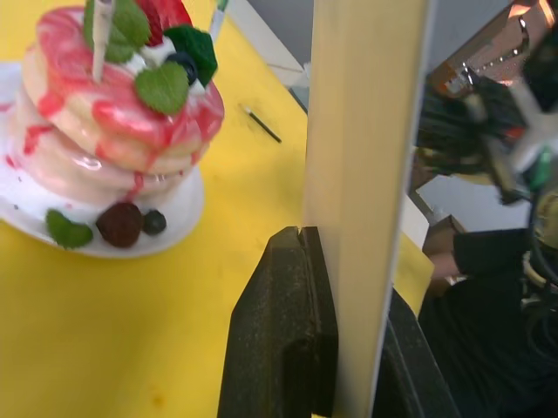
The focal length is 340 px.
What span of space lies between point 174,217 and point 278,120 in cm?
23.7

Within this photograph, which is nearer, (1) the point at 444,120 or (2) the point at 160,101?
(2) the point at 160,101

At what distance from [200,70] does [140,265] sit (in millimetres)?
97

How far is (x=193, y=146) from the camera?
0.156 m

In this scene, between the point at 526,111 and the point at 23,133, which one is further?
the point at 526,111

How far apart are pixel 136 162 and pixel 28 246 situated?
55mm

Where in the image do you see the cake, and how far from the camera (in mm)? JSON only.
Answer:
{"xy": [122, 113], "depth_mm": 128}

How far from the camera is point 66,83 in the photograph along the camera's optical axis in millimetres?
122

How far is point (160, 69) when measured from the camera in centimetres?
13.2

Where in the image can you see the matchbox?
[367, 173]

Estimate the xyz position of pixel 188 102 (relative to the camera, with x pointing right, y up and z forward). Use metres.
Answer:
(-0.040, 0.047, 0.150)

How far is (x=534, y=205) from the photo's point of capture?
279 mm

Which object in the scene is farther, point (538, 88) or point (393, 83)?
point (538, 88)

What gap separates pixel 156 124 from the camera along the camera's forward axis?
13.6 centimetres

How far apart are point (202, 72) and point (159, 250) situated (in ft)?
0.285

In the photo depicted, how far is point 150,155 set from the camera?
5.70 inches

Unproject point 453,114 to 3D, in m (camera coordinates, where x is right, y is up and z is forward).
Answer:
(0.107, 0.059, 0.212)

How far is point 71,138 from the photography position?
0.449 feet

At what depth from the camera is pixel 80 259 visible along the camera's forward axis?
151 mm
